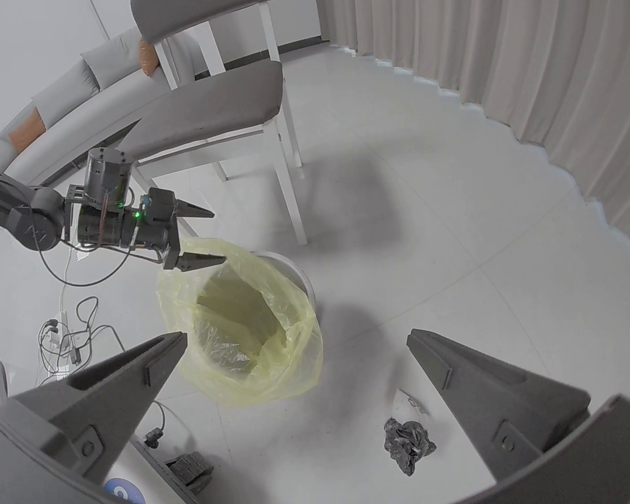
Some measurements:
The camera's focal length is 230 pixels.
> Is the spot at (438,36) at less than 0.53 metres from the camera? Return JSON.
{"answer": false}
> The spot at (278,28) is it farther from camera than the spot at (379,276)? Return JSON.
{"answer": true}
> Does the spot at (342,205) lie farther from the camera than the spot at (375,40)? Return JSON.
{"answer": false}
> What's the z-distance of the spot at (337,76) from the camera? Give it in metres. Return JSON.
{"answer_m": 1.37}
